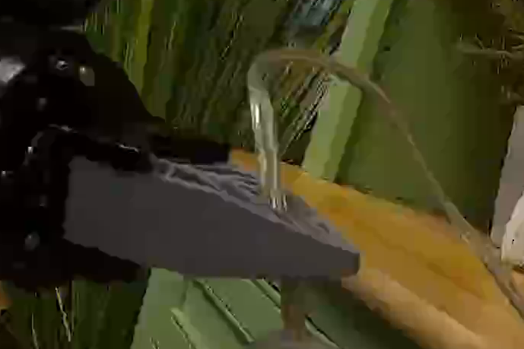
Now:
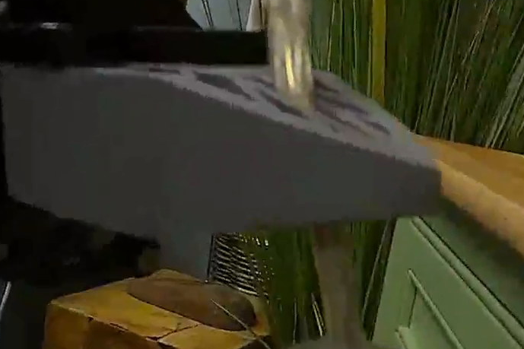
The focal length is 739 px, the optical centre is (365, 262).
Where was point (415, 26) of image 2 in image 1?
[181, 24]
